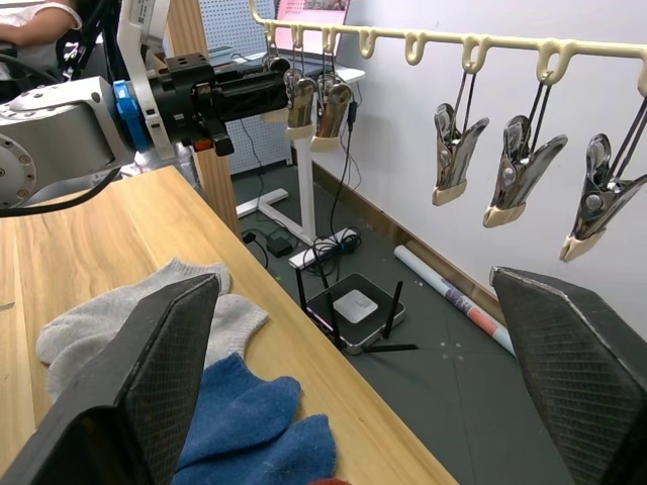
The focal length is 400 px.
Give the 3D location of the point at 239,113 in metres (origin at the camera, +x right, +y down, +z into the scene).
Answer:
(-0.066, -0.097, 0.303)

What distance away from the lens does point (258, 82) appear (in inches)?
11.69

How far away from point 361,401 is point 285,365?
75 millimetres

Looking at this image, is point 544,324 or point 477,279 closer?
point 544,324

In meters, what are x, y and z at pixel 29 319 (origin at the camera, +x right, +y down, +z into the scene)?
(-0.315, 0.086, 0.415)

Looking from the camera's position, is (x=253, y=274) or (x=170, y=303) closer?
(x=170, y=303)

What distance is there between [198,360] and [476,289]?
1.203 m

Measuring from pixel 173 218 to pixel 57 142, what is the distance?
0.317m

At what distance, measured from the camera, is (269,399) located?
306mm

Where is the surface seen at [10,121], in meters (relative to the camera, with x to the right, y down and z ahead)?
(-0.194, -0.072, 0.240)

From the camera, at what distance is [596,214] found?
198 millimetres

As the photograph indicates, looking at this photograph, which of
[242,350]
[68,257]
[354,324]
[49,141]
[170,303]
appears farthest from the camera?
[354,324]

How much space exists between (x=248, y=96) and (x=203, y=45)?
323 millimetres

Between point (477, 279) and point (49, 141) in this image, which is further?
point (477, 279)

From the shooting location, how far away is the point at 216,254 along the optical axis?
0.485 meters

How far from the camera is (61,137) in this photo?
0.831 feet

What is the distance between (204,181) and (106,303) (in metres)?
0.285

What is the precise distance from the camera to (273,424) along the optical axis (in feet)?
0.961

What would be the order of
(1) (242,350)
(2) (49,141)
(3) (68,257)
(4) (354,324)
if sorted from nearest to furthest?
(2) (49,141) < (1) (242,350) < (3) (68,257) < (4) (354,324)

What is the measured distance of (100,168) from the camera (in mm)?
281

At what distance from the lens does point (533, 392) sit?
0.086m

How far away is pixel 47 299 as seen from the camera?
1.443ft

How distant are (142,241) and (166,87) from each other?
0.299 meters
